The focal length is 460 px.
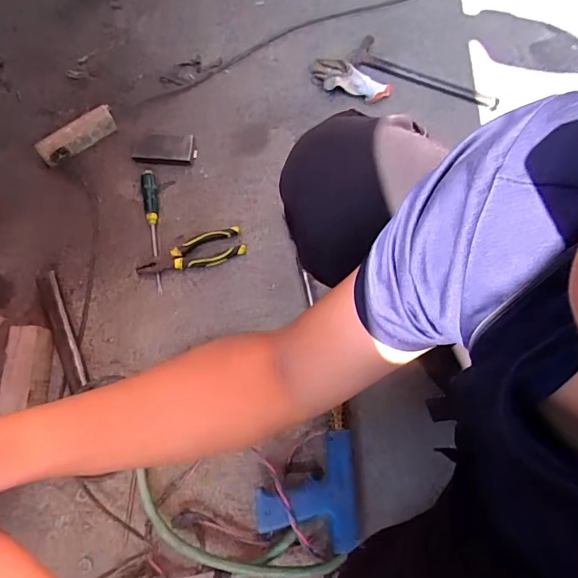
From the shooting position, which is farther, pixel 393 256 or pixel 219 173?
pixel 219 173

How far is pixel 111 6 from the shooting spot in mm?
1039

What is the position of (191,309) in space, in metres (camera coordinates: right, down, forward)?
(-0.173, 0.037, 0.818)

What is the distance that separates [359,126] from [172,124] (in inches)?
22.37

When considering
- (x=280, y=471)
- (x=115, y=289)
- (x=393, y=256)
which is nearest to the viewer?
(x=393, y=256)

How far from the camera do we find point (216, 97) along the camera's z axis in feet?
3.063

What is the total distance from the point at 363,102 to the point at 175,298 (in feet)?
1.769

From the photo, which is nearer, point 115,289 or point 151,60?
point 115,289

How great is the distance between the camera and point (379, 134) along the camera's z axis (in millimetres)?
447

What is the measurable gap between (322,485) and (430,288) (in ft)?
1.704

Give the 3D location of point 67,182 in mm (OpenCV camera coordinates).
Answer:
(-433, -208, 899)

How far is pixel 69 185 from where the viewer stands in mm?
897

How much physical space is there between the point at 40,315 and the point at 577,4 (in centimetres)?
125.8

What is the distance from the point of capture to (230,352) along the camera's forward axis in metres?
0.399

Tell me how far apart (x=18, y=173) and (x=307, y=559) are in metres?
0.913

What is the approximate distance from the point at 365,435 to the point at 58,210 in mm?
704

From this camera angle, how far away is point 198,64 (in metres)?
0.964

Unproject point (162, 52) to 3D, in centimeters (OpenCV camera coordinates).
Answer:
(-26.9, -50.3, 98.2)

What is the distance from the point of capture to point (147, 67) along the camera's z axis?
960 millimetres

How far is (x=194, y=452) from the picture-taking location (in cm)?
37.3

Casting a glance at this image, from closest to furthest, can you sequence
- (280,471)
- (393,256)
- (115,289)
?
(393,256) → (280,471) → (115,289)

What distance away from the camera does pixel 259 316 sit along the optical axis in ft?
2.690

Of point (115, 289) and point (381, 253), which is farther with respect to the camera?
point (115, 289)
